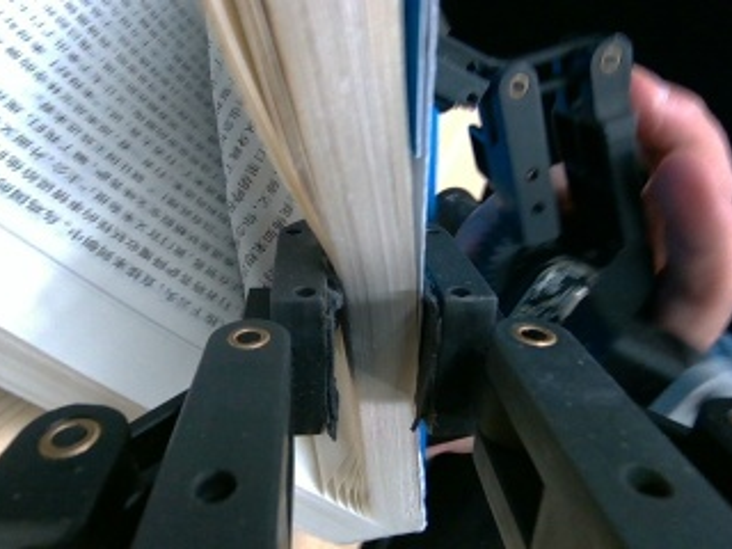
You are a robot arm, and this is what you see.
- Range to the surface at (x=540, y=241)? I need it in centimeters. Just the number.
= 16.1
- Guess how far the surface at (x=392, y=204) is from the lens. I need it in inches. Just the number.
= 3.4
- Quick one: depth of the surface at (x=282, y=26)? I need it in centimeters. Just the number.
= 7.2
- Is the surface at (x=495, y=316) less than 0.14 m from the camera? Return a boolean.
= true
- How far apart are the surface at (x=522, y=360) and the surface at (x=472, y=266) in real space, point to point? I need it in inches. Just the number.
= 1.0
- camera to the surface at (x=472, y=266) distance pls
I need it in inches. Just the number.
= 3.7
